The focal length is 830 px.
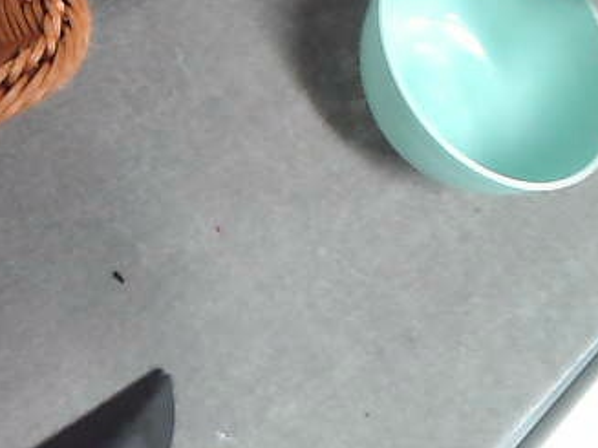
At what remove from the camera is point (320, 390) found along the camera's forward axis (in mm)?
340

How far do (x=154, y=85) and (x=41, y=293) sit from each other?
0.097 m

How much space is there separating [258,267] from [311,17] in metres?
0.125

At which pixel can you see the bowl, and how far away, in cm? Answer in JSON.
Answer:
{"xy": [500, 86], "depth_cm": 39.2}

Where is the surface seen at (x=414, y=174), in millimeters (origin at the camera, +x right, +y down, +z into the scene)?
(54, -23, 383)

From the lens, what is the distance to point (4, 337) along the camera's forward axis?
30.9 centimetres

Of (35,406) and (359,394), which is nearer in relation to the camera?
(35,406)

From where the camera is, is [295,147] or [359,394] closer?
[359,394]

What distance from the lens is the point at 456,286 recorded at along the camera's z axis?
0.373 meters

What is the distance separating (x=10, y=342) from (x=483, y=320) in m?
0.195

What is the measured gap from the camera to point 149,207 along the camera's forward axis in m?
0.339

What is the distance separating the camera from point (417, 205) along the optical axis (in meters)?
0.379

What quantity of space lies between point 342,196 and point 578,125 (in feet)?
0.364

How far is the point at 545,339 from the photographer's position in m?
0.380

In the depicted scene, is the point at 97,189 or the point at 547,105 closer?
the point at 97,189

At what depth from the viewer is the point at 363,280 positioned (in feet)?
1.180

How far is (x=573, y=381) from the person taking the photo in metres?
0.383

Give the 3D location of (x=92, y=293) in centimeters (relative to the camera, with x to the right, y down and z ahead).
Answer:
(-7.6, 2.6, 32.3)
